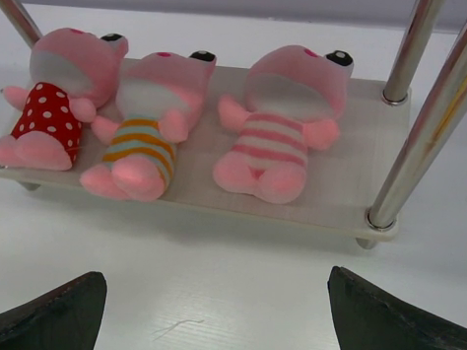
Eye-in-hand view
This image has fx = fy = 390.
If a tag for the gripper must sit beside it facing away from the pink-striped pink toy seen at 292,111, should it go on the gripper's left or right side? Answer in JSON. Answer: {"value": "left"}
Is it false that the red dotted shirt seen at 46,114 sits left of the photo's centre? Answer in JSON. Answer: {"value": "no"}
If the gripper slid straight sideways into the pink-striped pink toy, which side of the pink-striped pink toy, as the camera sees it, would not take the hit, right or left? Answer in JSON. Answer: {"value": "right"}
